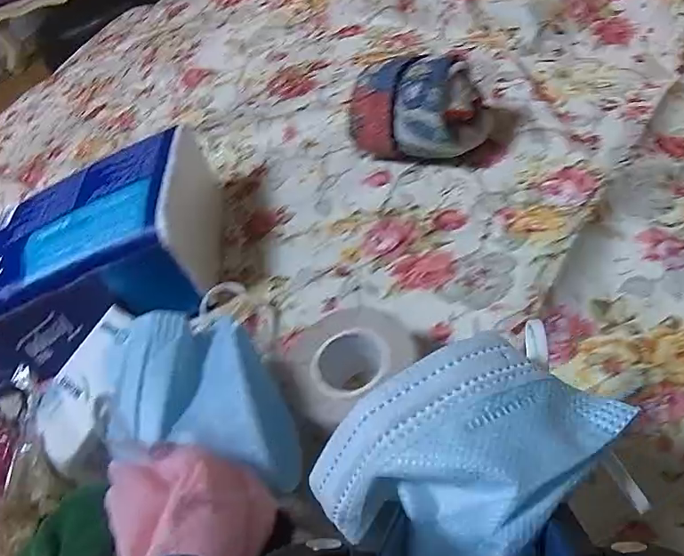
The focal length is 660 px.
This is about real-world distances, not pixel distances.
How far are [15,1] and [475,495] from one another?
217.7cm

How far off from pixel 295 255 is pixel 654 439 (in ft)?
0.599

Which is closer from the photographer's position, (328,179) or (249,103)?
(328,179)

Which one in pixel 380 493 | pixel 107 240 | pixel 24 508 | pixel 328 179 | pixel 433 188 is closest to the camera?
pixel 380 493

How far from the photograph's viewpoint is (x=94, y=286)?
0.950 feet

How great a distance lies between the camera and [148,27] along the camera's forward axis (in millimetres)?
639

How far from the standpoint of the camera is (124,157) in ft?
1.078

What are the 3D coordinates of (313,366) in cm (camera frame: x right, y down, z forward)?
(-1.0, 3.0, 22.8)

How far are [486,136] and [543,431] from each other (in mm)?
231

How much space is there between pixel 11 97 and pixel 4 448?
211.6 cm

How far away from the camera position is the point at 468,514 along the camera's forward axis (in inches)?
4.48

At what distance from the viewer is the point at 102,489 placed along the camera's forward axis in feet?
0.650

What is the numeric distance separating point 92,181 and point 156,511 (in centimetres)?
21.4

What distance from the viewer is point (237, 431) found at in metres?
0.194

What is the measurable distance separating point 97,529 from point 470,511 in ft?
0.419

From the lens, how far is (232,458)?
19.0 cm

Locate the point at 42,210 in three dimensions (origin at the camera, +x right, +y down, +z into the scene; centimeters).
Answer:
(-16.1, -3.9, 32.8)

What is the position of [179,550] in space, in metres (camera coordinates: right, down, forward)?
(-0.043, 0.065, 0.151)

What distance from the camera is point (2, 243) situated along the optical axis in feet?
1.065

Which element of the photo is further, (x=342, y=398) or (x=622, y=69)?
(x=622, y=69)

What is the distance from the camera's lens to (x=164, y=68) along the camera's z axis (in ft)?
1.703

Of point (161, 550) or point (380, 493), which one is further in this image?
point (161, 550)

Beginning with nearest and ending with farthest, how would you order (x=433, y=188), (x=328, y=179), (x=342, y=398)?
1. (x=342, y=398)
2. (x=433, y=188)
3. (x=328, y=179)
